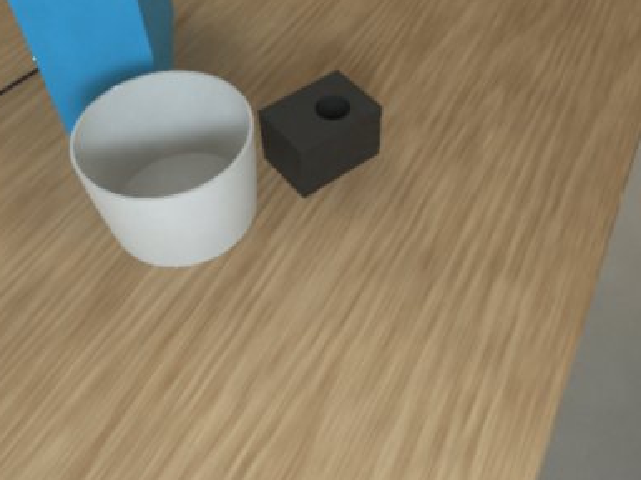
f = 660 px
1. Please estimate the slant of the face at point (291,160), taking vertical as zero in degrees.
0°
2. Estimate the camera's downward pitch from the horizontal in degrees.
55°
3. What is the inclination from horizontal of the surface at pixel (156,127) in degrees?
85°
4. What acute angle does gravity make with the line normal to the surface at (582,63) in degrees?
0°
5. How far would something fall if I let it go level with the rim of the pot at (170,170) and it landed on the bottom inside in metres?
0.07 meters
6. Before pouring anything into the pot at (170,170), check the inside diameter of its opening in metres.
0.10 meters
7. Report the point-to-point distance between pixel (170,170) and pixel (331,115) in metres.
0.12 meters
